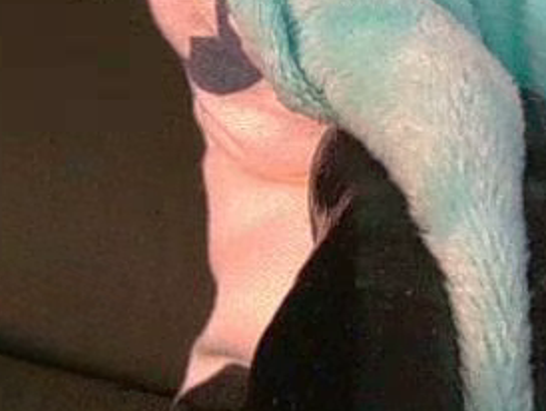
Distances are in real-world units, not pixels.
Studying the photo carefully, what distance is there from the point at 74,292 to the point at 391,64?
396 mm

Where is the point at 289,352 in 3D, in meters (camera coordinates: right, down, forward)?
(0.002, 0.011, 0.065)

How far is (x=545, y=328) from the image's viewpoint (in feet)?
0.20

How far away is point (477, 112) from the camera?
72mm

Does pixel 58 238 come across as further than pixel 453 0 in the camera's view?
Yes

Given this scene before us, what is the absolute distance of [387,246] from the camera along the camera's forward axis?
6.7 cm

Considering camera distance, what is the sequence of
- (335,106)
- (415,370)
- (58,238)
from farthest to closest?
(58,238) → (335,106) → (415,370)

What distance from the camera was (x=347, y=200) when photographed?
0.234 feet

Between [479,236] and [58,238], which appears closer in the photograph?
[479,236]

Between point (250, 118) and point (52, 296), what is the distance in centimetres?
36.7

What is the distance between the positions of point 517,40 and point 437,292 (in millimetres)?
49

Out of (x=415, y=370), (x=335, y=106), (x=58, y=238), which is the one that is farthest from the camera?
(x=58, y=238)

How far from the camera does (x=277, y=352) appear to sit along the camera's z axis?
0.216ft

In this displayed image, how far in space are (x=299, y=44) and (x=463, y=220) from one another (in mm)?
28

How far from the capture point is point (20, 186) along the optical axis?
466 millimetres

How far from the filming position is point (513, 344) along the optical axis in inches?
2.45

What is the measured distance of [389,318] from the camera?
0.06 metres

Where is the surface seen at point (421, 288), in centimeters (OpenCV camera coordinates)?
(1.2, 0.7, 6.5)

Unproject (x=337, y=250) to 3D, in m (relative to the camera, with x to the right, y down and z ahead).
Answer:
(0.006, 0.004, 0.068)

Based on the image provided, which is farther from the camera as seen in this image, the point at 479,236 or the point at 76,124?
the point at 76,124

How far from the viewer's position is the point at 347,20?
81mm

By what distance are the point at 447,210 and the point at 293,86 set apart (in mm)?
24
